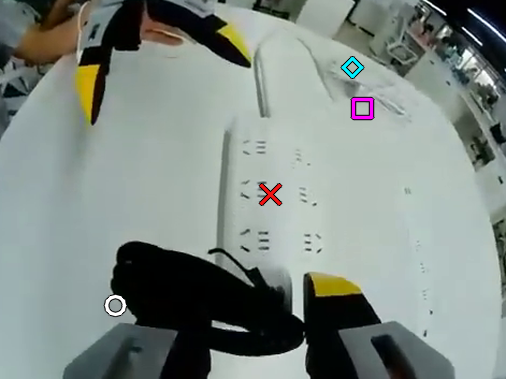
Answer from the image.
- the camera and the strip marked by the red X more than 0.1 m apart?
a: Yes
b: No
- a: Yes
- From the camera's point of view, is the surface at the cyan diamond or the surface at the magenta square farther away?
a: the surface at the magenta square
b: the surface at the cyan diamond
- b: the surface at the cyan diamond
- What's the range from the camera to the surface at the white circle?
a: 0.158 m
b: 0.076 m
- a: 0.158 m
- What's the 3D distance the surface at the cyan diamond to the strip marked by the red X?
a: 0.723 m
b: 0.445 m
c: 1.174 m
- b: 0.445 m
